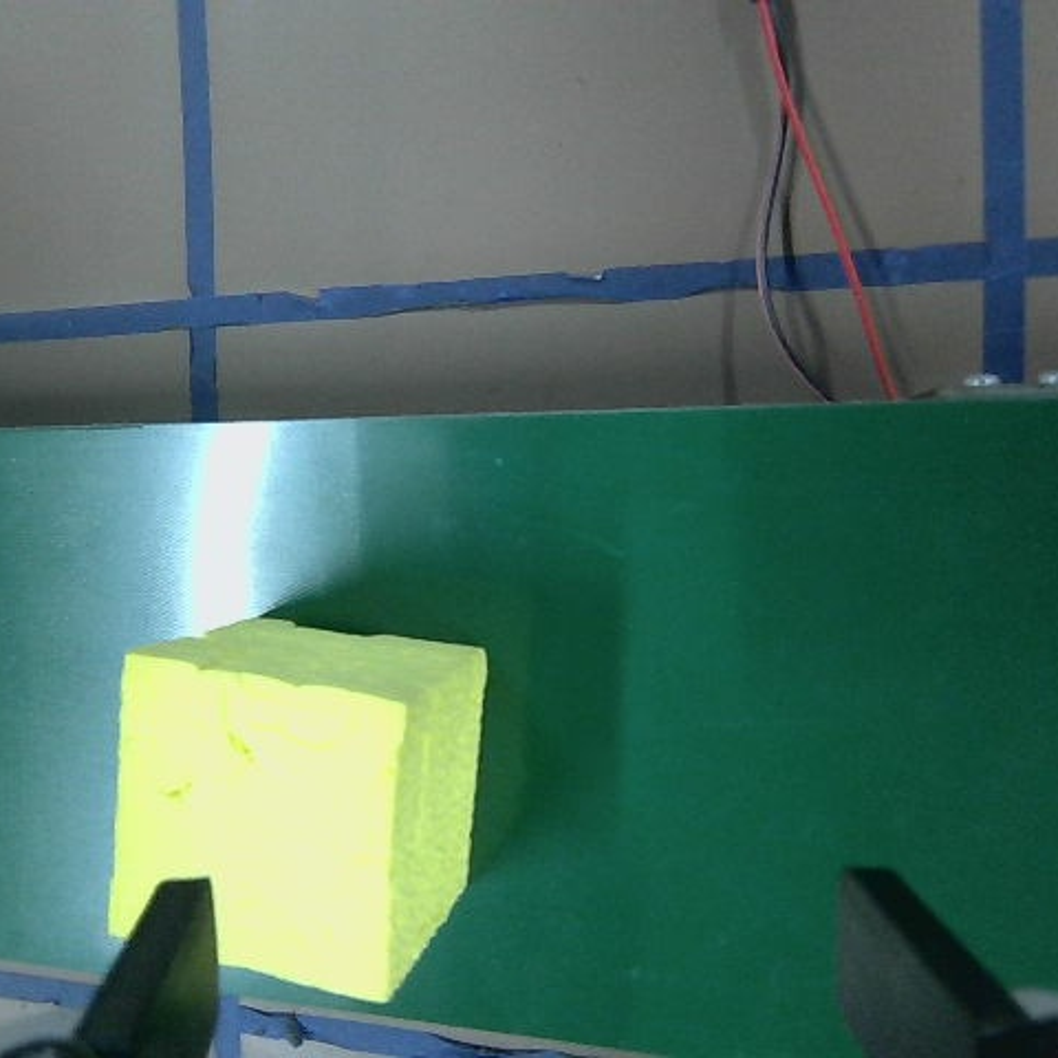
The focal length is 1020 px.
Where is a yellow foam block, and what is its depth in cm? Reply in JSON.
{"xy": [298, 761], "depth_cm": 20.2}
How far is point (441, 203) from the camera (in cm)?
31.1
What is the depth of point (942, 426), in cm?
21.3
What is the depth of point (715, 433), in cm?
22.6
